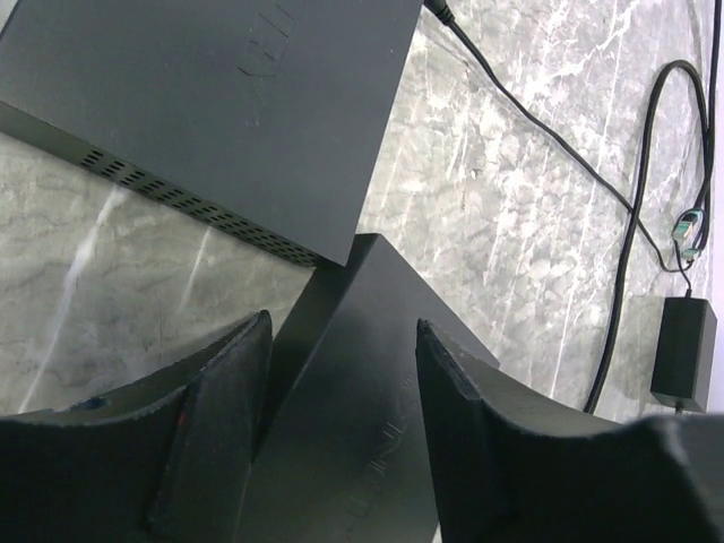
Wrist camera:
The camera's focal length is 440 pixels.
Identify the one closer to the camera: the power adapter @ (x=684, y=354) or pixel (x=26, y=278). Pixel (x=26, y=278) is closer.
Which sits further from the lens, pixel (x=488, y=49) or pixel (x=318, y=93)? Pixel (x=488, y=49) is further.
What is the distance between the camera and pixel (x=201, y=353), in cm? Its depth is about 10.7 centimeters.
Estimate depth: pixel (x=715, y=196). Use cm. Maybe 62.0 centimeters.
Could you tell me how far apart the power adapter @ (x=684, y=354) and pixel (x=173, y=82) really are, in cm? Estimated: 50.7 centimeters.
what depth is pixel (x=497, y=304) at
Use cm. It's roughly 25.2 centimeters from the lens.
